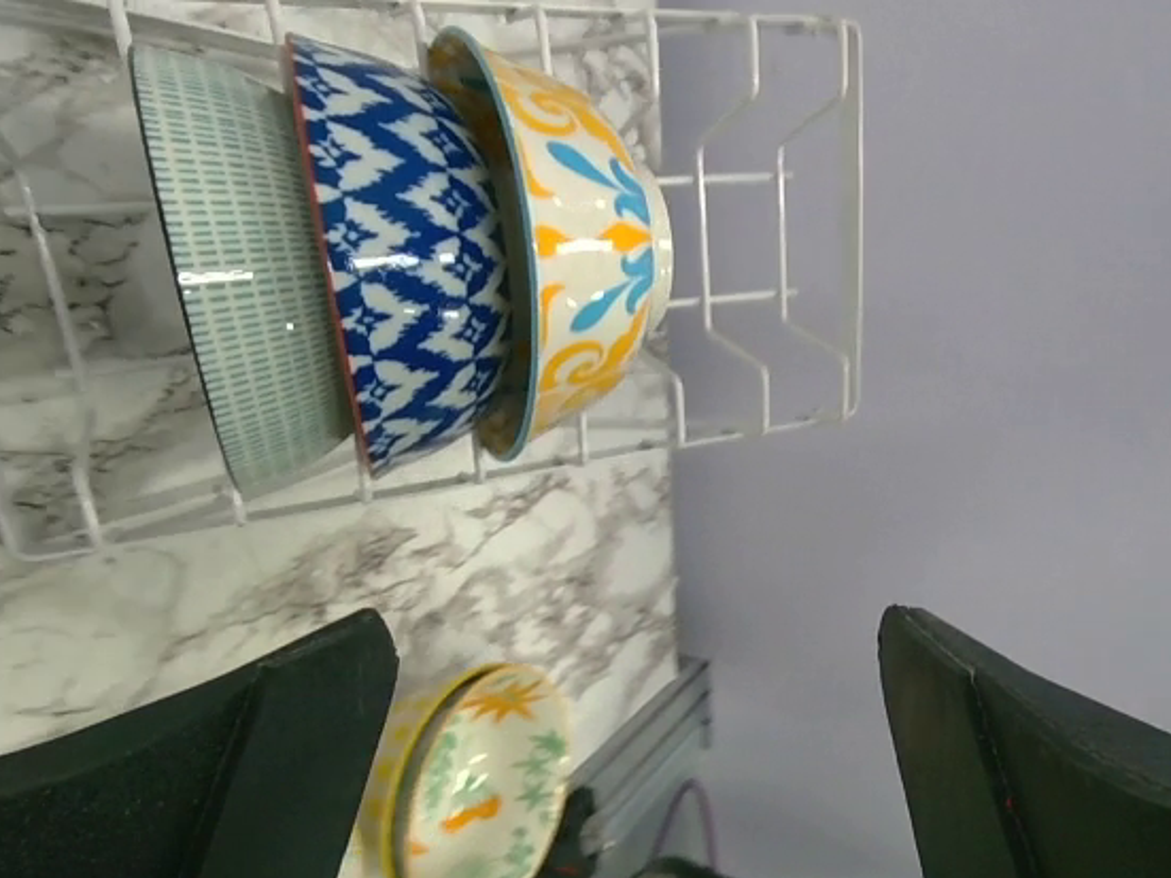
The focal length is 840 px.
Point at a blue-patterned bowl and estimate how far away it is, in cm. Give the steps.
Position in the image: (404, 211)
Opposite edges: (376, 61), (450, 438)
Size in pixels = √((450 − 376)² + (438 − 61)²) = 384 px
Actual size ≈ 9.2 cm
Distance from the camera = focal length × actual size ÷ size in pixels = 840 × 9.2 ÷ 384 = 20.1 cm
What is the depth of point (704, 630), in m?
0.764
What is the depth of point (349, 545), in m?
0.380
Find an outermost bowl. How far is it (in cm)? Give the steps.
Position in the image: (222, 139)
Opposite edges: (203, 58), (290, 480)
Size in pixels = √((290 − 203)² + (480 − 58)²) = 431 px
Actual size ≈ 9.8 cm
Distance from the camera = focal length × actual size ÷ size in pixels = 840 × 9.8 ÷ 431 = 19.1 cm
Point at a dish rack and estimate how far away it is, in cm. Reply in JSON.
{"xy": [736, 339], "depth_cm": 67.6}
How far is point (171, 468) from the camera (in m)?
0.299
